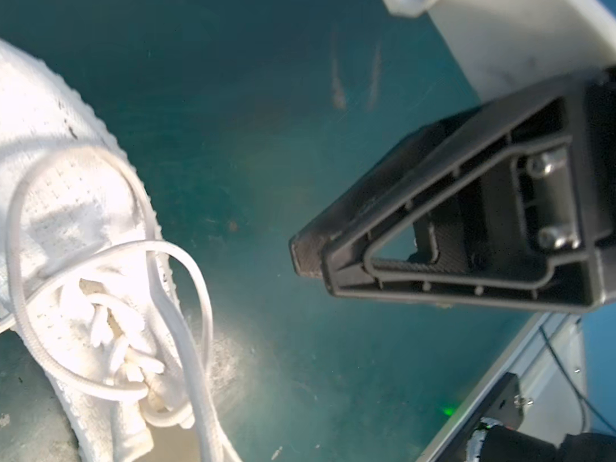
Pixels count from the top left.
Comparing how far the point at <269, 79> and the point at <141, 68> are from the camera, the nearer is the point at <141, 68>.
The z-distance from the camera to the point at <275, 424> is 27.6 centimetres.
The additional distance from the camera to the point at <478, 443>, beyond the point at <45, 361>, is 32.5 centimetres.
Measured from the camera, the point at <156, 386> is 15.2 centimetres away.
